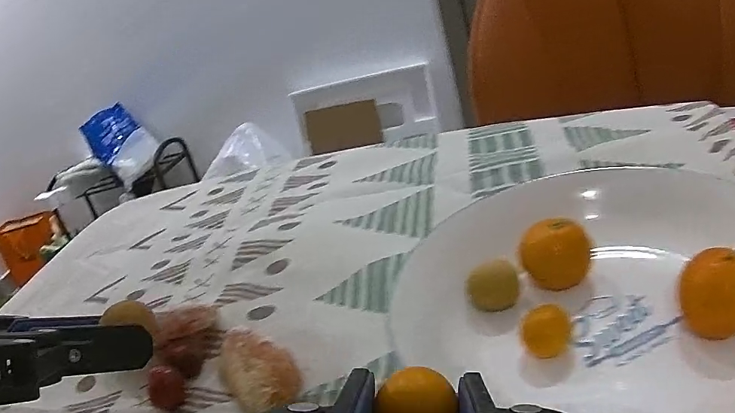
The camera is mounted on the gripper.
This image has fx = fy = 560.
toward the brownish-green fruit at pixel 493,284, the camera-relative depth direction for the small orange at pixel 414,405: farther
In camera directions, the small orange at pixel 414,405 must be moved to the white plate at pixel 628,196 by 0.120 meters to the right, 0.066 meters up and 0.180 meters forward.
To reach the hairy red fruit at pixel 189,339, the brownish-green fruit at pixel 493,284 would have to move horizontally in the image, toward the left.
